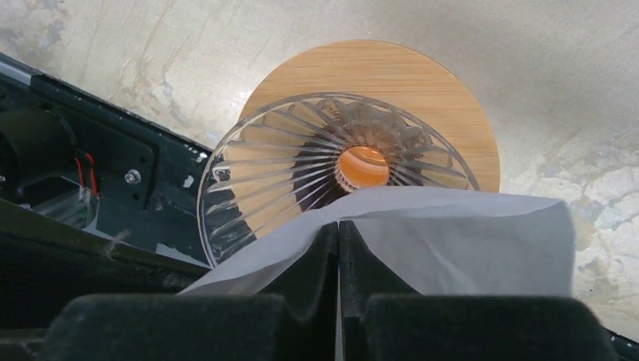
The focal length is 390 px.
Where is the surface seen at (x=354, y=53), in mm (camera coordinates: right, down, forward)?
(14, -50, 153)

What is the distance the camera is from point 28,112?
33.4cm

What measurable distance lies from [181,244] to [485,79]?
0.31 meters

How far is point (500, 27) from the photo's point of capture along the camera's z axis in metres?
0.26

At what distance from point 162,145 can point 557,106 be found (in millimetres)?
322

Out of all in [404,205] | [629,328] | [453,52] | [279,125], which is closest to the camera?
[404,205]

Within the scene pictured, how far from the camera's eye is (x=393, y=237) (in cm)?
14.6

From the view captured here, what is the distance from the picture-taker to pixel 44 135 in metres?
0.33

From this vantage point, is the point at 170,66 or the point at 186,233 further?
the point at 186,233

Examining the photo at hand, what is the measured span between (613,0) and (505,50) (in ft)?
0.23

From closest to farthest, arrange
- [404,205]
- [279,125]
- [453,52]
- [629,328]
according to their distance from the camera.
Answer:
[404,205] < [279,125] < [453,52] < [629,328]

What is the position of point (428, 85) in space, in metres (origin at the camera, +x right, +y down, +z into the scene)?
(0.043, -0.037, 0.151)

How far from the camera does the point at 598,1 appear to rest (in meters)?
0.24

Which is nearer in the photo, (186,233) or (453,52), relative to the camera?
(453,52)

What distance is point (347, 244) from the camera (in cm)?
11.3

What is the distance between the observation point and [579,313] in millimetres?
32

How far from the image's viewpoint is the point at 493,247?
0.504 feet

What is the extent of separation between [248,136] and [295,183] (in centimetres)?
3.0

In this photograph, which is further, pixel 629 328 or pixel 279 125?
pixel 629 328

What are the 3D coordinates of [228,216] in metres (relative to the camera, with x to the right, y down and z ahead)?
(-0.040, 0.016, 0.173)

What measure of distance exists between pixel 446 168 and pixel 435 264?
4.0 centimetres

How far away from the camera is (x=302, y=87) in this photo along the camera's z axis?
163 mm

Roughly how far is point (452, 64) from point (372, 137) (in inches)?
5.66
